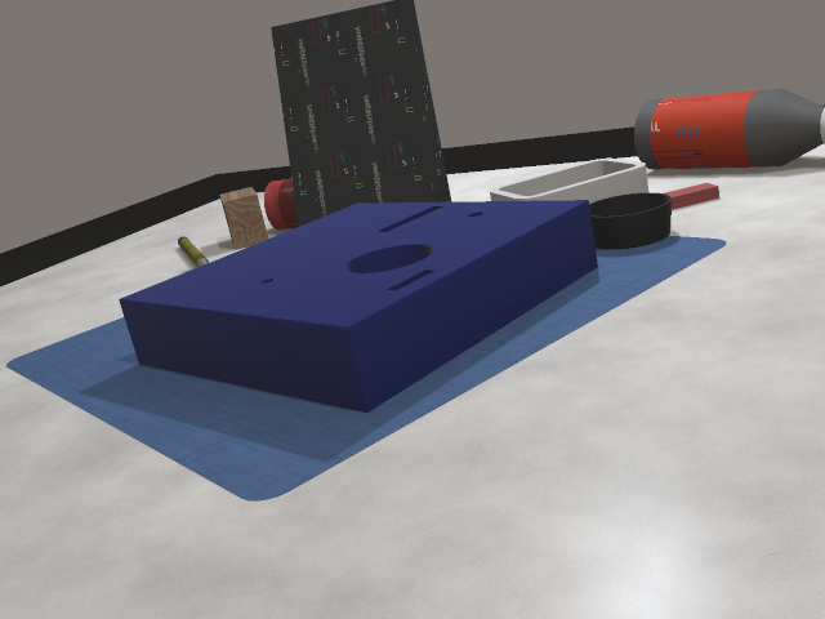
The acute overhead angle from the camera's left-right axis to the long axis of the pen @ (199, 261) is 68 deg.
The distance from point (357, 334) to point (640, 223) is 23.5cm.
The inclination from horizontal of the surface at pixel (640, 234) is 82 deg.
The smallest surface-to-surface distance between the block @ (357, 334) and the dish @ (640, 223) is 3.0cm.
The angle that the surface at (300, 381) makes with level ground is 90 deg.
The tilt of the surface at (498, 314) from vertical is 0 deg.
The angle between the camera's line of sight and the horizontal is 18 deg.
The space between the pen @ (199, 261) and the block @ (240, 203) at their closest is 3.0cm.
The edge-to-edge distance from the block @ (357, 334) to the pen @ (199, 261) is 13.6cm.
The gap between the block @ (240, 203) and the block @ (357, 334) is 15.8cm.
